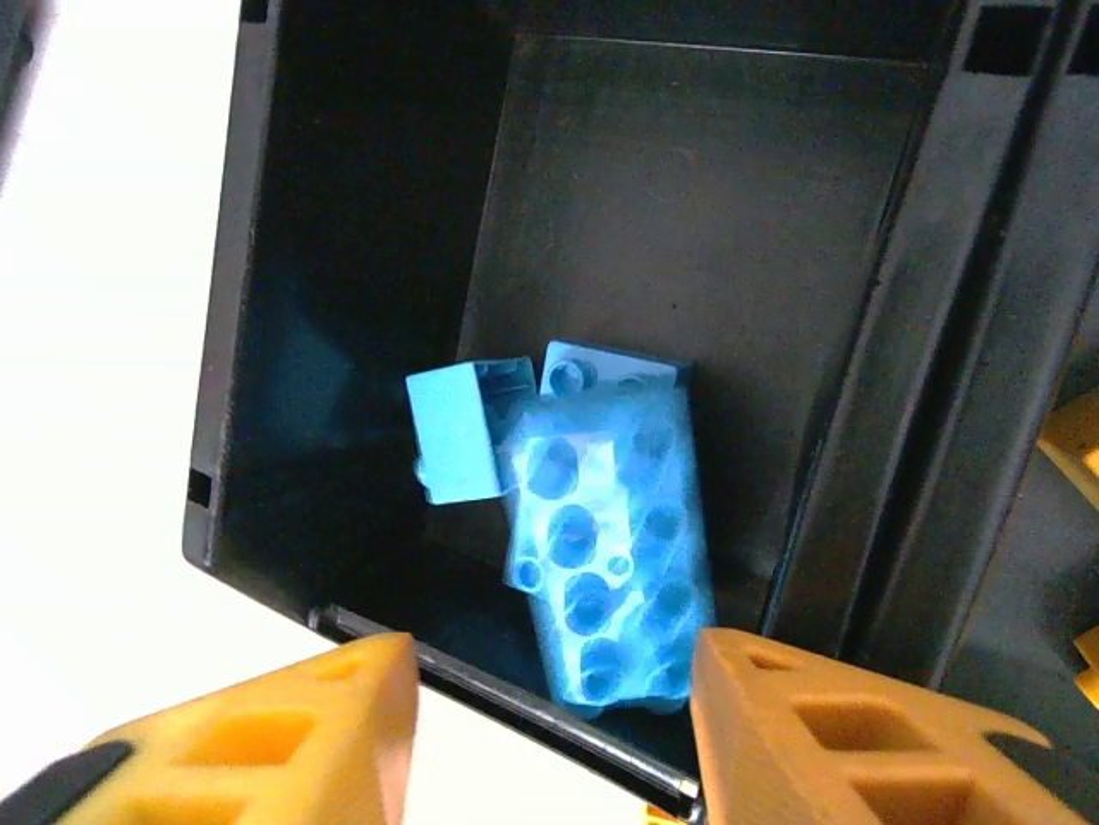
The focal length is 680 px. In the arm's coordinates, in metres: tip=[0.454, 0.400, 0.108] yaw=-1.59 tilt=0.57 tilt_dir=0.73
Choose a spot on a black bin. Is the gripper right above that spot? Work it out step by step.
Black bin: at (361, 258)
Where the gripper would land: (645, 574)
Gap right in the image: about -0.062 m
Gap up in the image: about 0.067 m
Image right, in the arm's axes = (cos(yaw), sin(yaw)) = (cos(-1.59), sin(-1.59)) = (-0.019, -1.000)
Image up, in the arm's axes = (-sin(yaw), cos(yaw)) = (1.000, -0.019)
Move = gap right * image right + gap up * image up = -0.062 * (-0.019, -1.000) + 0.067 * (1.000, -0.019) = (0.068, 0.061) m
New position = tip + move = (0.454, 0.400) + (0.068, 0.061) = (0.522, 0.461) m
Distance to move = sqrt(0.068^2 + 0.061^2) = 0.091 m
Lined up (within 0.02 m)? 0.091 >= 0.02, so no
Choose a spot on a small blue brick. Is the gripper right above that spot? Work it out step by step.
Small blue brick: at (461, 430)
Where the gripper would land: (645, 574)
Gap right in the image: about -0.046 m
Gap up in the image: about 0.028 m
Image right, in the arm's axes = (cos(yaw), sin(yaw)) = (cos(-1.59), sin(-1.59)) = (-0.019, -1.000)
Image up, in the arm's axes = (-sin(yaw), cos(yaw)) = (1.000, -0.019)
Move = gap right * image right + gap up * image up = -0.046 * (-0.019, -1.000) + 0.028 * (1.000, -0.019) = (0.029, 0.045) m
New position = tip + move = (0.454, 0.400) + (0.029, 0.045) = (0.483, 0.445) m
Distance to move = sqrt(0.029^2 + 0.045^2) = 0.054 m
Lined up (within 0.02 m)? 0.054 >= 0.02, so no
